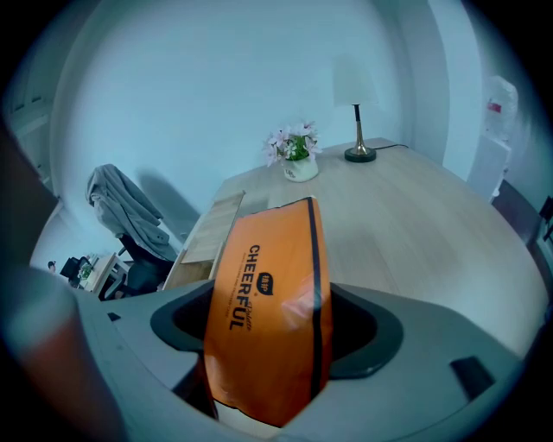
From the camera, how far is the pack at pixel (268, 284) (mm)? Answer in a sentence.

The pack at pixel (268, 284) appears at a camera distance of 86 millimetres.

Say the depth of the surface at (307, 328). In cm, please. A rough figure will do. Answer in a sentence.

From where the picture was taken, the surface at (307, 328) is about 6 centimetres away.

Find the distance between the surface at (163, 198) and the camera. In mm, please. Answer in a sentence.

In this image, the depth of the surface at (163, 198) is roughly 872 millimetres.

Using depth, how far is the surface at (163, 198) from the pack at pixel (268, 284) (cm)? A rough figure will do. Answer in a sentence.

The estimated distance from the pack at pixel (268, 284) to the surface at (163, 198) is 123 centimetres.

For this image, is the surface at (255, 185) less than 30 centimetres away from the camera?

No

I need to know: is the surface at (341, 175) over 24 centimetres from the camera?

Yes

